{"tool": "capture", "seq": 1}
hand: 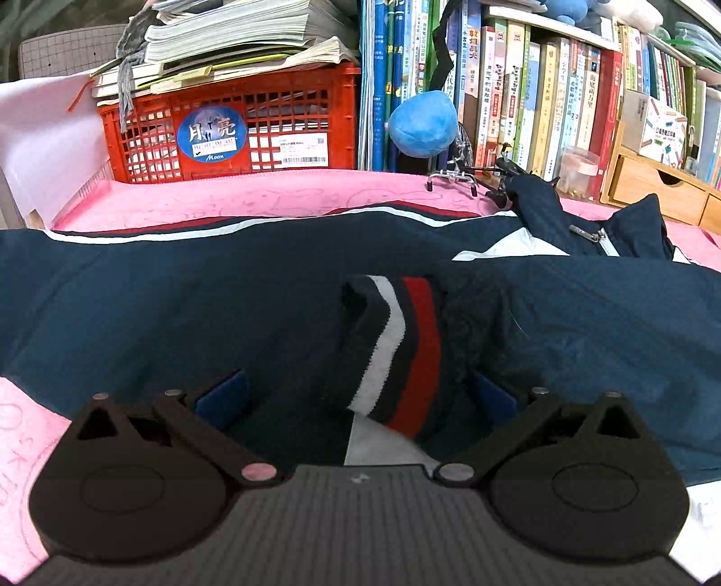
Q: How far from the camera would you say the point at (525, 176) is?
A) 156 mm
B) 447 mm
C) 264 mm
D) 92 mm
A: C)
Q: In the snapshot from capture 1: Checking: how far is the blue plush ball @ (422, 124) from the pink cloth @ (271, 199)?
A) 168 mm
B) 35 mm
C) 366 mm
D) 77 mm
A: A)
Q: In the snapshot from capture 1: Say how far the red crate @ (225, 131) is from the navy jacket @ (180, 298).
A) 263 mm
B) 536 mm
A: A)
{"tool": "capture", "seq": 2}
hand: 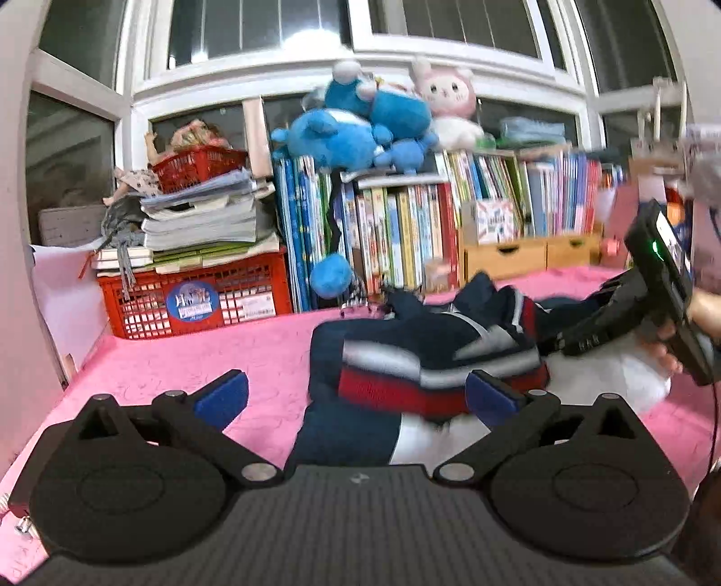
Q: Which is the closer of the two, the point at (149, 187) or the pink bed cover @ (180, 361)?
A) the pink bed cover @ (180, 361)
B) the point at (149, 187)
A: A)
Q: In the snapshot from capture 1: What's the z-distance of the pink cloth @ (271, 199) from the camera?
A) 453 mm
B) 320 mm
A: B)
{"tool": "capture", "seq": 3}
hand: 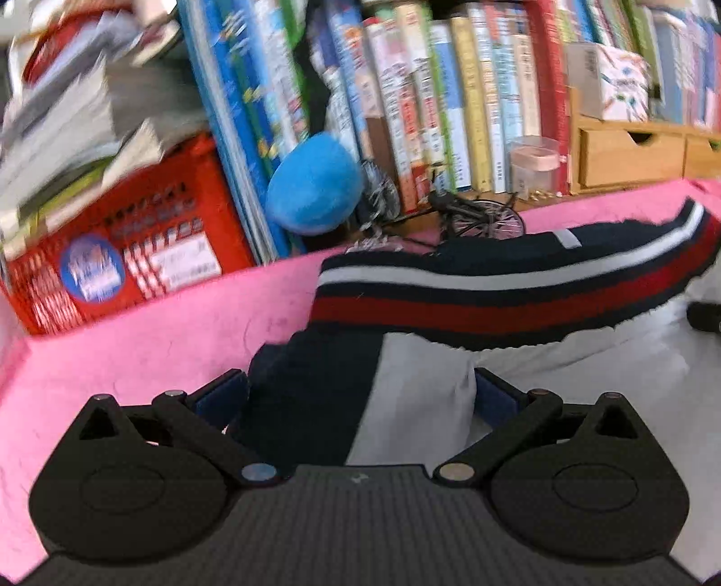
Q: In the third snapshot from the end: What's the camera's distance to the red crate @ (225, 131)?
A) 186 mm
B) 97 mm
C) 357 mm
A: C)
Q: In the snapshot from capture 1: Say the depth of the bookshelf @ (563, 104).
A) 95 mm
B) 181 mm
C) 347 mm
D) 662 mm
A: C)
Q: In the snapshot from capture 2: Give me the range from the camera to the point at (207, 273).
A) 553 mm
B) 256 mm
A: A)
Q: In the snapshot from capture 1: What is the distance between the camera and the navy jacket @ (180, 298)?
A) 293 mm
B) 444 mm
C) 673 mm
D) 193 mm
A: D)
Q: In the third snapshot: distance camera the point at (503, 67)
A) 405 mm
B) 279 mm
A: B)
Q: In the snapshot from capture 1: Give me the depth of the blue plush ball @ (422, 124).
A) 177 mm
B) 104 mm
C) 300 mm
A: C)
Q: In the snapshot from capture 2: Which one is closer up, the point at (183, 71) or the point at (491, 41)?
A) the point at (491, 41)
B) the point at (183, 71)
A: B)
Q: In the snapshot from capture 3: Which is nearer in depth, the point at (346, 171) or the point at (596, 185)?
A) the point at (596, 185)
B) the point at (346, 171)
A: B)
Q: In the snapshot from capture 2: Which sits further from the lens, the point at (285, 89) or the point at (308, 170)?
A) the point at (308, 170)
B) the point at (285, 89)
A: B)
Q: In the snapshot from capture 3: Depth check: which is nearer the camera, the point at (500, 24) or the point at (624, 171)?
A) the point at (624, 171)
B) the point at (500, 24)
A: B)
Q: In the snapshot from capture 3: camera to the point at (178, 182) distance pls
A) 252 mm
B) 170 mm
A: A)
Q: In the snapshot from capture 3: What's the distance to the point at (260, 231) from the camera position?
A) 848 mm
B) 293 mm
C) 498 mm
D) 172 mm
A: B)
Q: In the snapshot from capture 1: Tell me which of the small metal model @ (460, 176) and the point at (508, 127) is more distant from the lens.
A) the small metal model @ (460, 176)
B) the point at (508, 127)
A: B)
